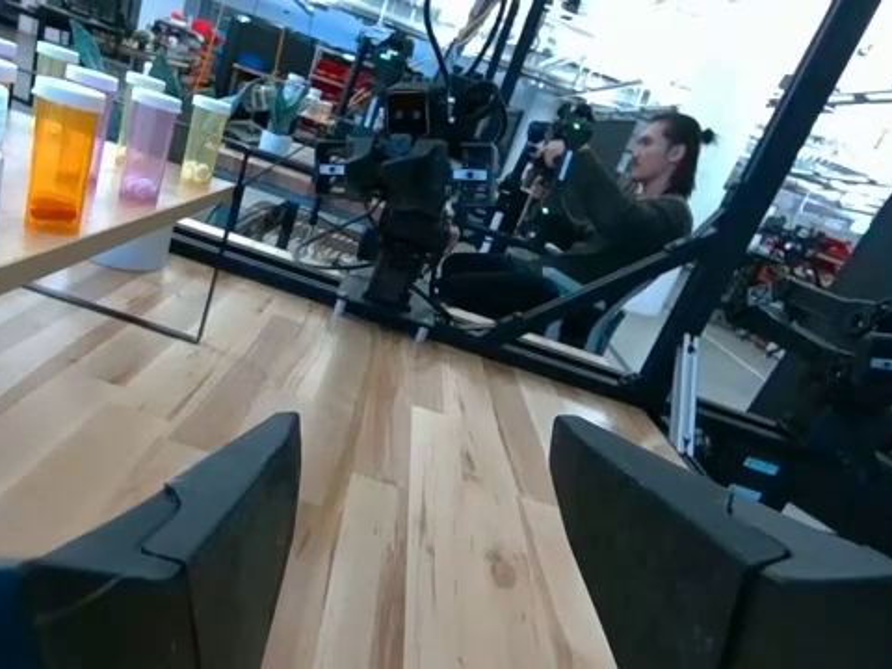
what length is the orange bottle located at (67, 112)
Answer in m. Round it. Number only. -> 0.06
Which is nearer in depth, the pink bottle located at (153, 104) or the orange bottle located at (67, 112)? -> orange bottle
